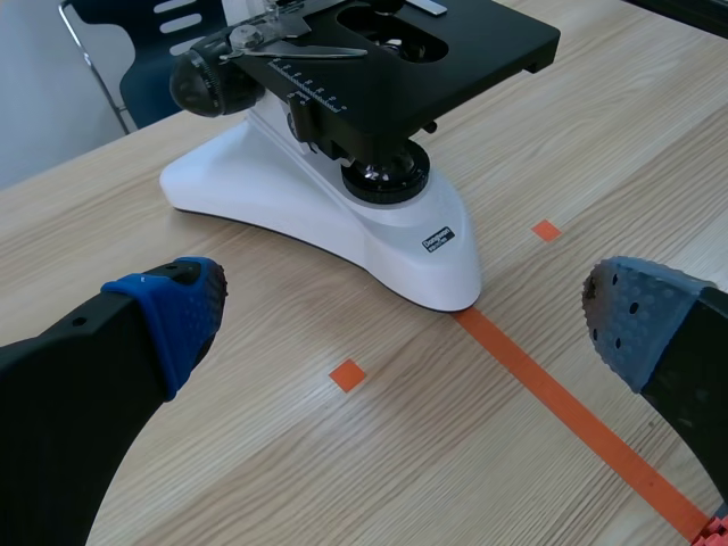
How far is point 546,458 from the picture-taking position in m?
0.282

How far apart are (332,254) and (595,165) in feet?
0.904

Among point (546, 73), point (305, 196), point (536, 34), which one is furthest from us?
point (546, 73)

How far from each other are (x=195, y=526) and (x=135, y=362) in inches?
9.30

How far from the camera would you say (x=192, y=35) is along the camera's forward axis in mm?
1111

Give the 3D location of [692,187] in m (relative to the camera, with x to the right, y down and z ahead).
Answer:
(0.302, -0.088, 0.412)

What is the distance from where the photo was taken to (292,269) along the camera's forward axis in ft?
1.239

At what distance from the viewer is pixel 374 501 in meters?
0.273

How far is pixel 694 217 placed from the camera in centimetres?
39.2

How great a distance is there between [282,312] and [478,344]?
0.152m

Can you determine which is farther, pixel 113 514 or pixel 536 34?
pixel 113 514

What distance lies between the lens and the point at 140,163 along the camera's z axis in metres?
0.465

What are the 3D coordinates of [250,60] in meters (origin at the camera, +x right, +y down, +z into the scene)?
(-0.064, -0.121, 0.244)

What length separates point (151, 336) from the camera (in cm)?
8.8

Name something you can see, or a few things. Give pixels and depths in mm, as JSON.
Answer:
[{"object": "microscope", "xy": [283, 193], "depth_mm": 350}]

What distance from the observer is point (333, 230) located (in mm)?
337

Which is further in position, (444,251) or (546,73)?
(546,73)

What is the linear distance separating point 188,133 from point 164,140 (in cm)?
2.6
